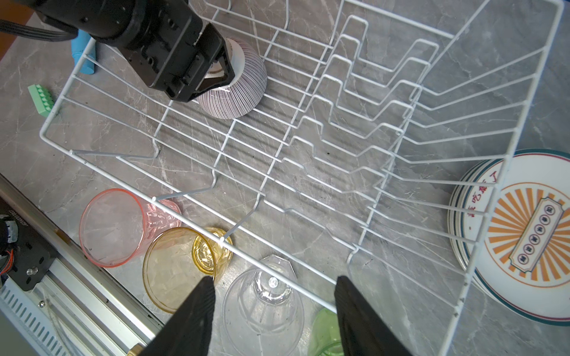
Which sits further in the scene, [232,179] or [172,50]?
[232,179]

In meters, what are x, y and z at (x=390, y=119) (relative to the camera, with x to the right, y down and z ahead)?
(0.167, -0.074, 0.298)

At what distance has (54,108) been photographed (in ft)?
0.746

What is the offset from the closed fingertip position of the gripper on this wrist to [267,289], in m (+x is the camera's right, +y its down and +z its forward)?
(-0.015, 0.108, 0.193)

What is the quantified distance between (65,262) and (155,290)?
24.4 cm

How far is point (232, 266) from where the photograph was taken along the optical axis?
0.299 m

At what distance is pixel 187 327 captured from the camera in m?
0.063

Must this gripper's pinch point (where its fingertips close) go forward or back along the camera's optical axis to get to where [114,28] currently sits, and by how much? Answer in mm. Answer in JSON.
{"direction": "forward", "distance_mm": 41}

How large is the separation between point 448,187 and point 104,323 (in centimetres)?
54.7

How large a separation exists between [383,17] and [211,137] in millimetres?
332

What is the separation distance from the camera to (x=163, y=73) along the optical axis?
0.526ft

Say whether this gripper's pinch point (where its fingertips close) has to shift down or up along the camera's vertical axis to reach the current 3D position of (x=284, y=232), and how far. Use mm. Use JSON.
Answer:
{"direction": "down", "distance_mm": 33}

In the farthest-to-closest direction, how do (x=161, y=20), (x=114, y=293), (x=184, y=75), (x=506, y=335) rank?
(x=114, y=293) → (x=506, y=335) → (x=184, y=75) → (x=161, y=20)

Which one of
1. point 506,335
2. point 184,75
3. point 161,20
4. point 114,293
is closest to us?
point 161,20

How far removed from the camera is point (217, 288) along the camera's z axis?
0.297 m

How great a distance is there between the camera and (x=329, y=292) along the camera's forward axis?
279mm

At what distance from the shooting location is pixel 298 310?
280 millimetres

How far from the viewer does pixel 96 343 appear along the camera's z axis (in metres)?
0.304

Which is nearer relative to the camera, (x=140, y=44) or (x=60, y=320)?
(x=140, y=44)

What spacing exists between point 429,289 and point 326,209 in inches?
6.34

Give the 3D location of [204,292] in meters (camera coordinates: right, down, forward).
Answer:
(-0.029, 0.044, 0.078)

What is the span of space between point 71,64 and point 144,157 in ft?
0.825

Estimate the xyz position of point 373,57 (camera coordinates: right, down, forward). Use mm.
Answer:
(149, -169, 313)

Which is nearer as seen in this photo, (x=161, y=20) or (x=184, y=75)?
(x=161, y=20)

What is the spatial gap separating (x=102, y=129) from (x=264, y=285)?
37.3cm

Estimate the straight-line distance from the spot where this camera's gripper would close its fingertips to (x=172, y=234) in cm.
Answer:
18.6

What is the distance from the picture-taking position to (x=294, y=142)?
0.310m
